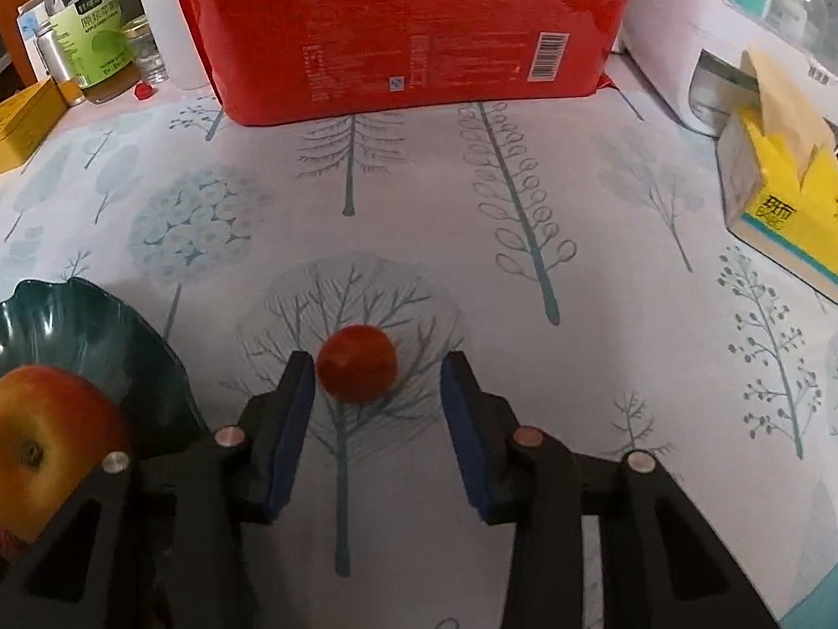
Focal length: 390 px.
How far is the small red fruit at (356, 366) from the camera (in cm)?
13.0
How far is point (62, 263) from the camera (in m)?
0.185
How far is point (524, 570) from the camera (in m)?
0.043
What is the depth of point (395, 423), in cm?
13.0
